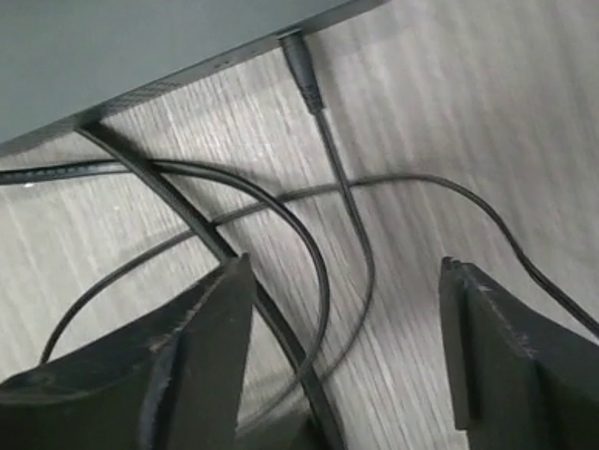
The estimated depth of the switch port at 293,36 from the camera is 18.9 centimeters.
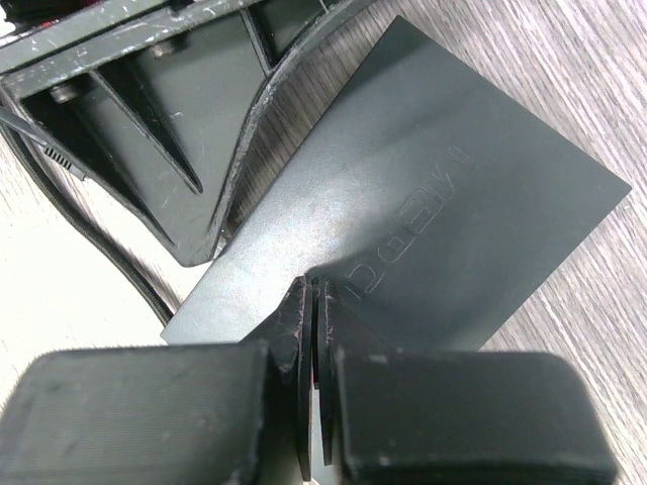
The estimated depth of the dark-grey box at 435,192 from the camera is 14.2 centimeters.
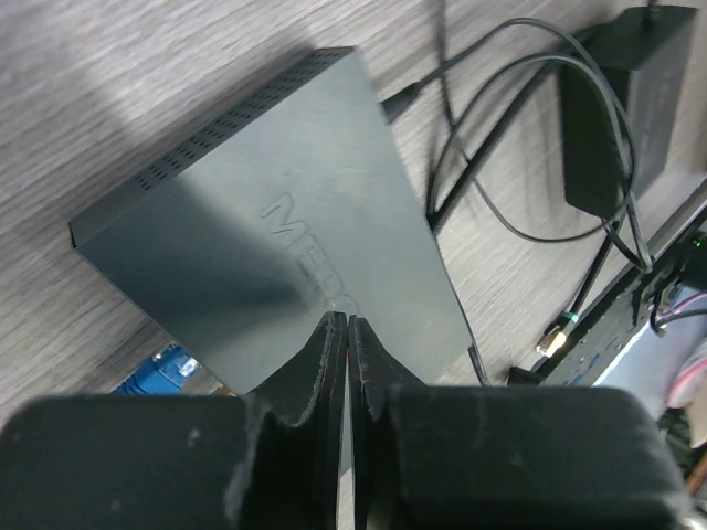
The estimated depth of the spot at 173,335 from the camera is 13.0 centimeters.
